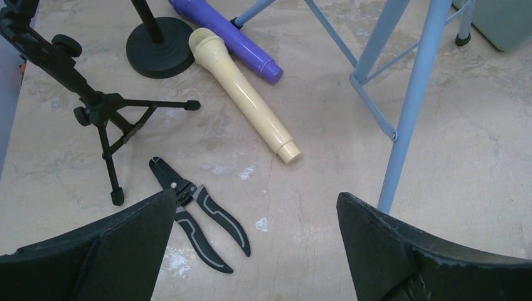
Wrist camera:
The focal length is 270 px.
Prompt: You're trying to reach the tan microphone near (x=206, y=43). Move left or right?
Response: left

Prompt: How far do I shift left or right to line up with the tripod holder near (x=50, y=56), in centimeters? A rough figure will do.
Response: 17 to the left

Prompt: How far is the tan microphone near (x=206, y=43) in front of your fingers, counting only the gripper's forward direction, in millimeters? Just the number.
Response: 284

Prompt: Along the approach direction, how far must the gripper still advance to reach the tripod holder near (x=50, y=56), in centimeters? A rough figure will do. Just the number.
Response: 12

